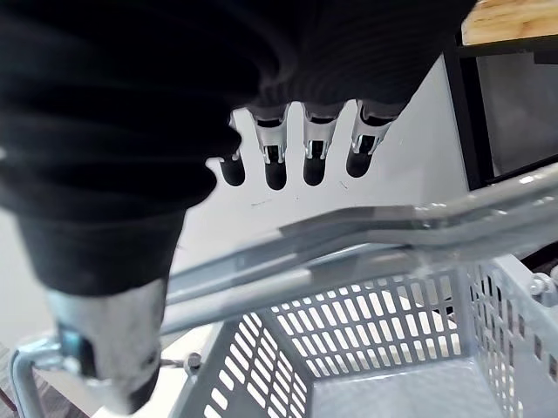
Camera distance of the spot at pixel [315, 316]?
The depth is 31.9 cm.

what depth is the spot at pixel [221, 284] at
Around 11.1 cm.

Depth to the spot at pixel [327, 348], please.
The spot at pixel [327, 348] sits about 32.3 cm away.

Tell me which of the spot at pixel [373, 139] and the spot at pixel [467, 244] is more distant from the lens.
the spot at pixel [373, 139]

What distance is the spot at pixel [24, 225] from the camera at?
Around 5.0 cm.

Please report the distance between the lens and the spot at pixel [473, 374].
28.4 cm, roughly.

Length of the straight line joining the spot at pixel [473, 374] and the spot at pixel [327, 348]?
Roughly 15.7 cm in a straight line.

